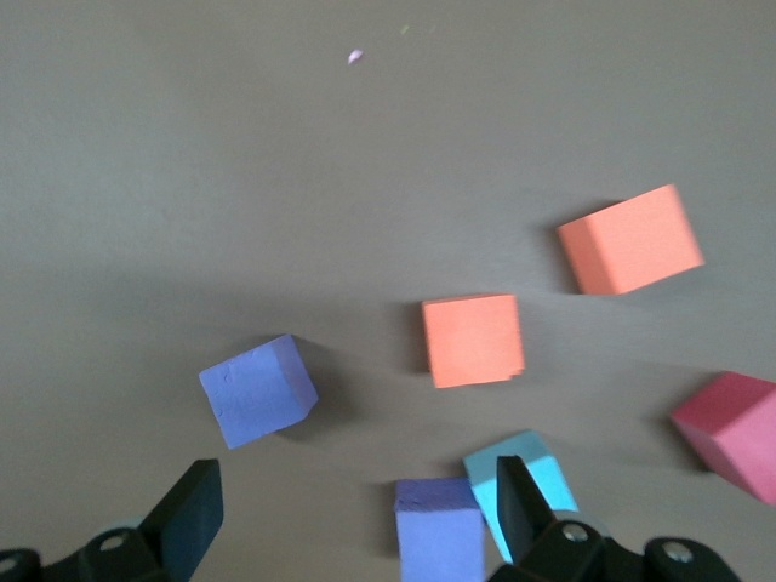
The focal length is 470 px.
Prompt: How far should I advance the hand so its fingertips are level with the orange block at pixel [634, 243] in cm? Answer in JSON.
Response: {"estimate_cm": 16.1}

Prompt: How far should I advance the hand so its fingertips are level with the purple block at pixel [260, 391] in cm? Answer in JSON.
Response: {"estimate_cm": 16.3}

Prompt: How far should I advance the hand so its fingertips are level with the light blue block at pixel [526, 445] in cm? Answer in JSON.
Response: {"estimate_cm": 18.5}

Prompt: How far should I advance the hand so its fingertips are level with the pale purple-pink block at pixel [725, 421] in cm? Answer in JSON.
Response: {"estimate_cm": 15.2}

